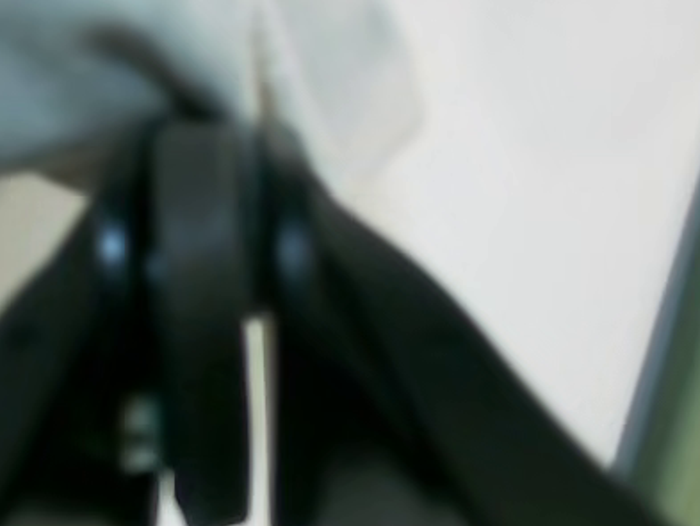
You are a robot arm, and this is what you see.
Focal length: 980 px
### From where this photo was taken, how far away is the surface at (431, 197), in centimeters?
Estimated at 20.8 centimeters.

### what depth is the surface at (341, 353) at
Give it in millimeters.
The camera is 86 millimeters from the surface at (341, 353).

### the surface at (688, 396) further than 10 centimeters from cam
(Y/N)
Y

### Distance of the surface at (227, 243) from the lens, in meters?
I'd estimate 0.094 meters.

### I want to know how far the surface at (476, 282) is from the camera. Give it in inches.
Estimated at 8.6 inches.

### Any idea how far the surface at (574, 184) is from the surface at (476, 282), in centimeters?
3.4 centimeters

